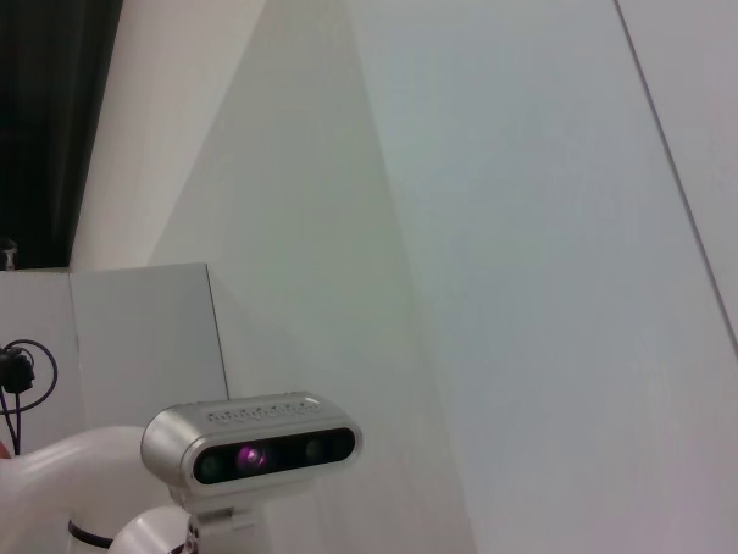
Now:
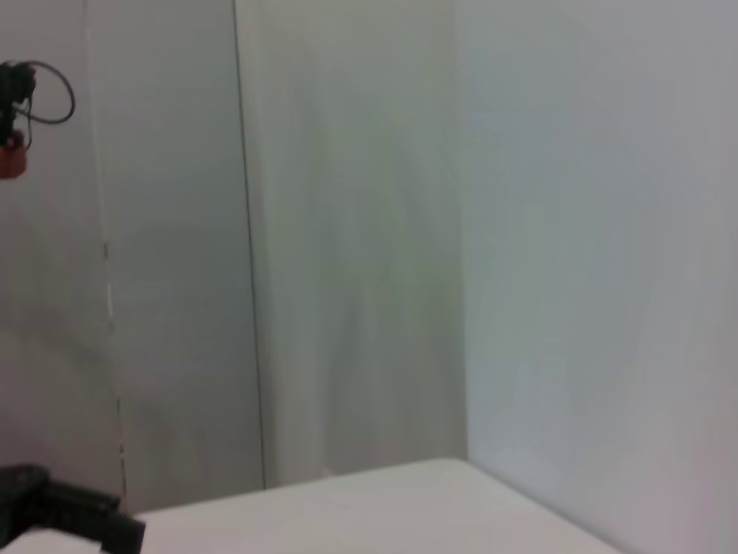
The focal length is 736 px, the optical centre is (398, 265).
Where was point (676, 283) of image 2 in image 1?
[679, 525]
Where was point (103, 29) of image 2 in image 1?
[101, 374]
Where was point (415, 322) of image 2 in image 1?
out of view
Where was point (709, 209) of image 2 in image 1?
[685, 451]
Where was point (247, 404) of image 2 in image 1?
out of view
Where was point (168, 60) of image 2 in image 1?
[165, 389]
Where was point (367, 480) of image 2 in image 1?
out of view
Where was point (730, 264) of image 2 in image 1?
[718, 498]
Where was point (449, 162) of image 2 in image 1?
[447, 442]
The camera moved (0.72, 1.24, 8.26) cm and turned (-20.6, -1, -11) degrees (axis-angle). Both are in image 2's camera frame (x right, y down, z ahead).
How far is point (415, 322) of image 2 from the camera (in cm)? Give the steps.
Match in image 1: out of view, so can't triangulate
Estimated depth ~ 98.1 cm
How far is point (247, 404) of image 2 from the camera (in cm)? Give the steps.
Match in image 1: out of view, so can't triangulate
Estimated depth ~ 181.6 cm
